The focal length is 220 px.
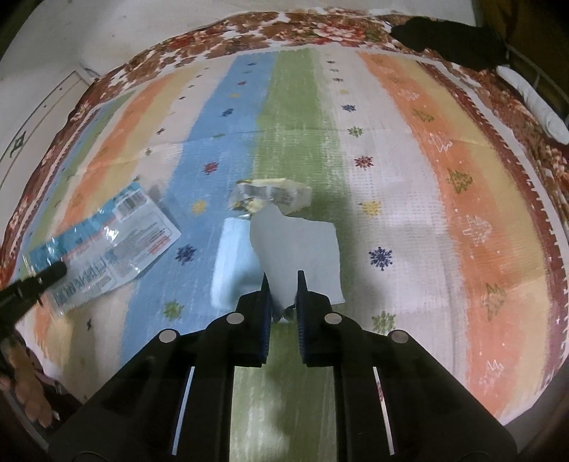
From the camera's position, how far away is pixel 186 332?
16.7 cm

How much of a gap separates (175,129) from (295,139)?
0.222 m

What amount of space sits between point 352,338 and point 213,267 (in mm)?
159

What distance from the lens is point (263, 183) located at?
202 millimetres

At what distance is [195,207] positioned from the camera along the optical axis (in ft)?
0.774

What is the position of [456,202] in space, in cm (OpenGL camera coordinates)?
(20.3, 2.6, -19.5)

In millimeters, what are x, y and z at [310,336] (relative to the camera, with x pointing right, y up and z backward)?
(10, -41, -72)

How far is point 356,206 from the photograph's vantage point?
21.2 cm

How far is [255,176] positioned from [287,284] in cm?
16.9

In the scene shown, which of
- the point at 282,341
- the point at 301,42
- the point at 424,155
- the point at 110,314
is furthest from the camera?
the point at 301,42

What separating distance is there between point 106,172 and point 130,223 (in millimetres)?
229

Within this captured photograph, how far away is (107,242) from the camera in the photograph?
194 mm

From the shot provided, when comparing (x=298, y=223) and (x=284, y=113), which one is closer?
(x=298, y=223)

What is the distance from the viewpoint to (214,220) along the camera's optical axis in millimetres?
224

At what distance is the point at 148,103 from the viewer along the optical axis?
0.428 metres

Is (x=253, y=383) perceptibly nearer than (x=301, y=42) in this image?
Yes

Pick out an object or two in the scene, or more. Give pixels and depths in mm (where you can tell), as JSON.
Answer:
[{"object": "pale blue face mask", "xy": [233, 259], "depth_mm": 171}, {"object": "white pillow-like roll", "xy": [537, 107]}, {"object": "white tissue", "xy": [295, 242], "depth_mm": 121}, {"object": "striped bedspread", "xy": [445, 213], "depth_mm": 192}]

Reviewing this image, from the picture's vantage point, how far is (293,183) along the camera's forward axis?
0.640ft
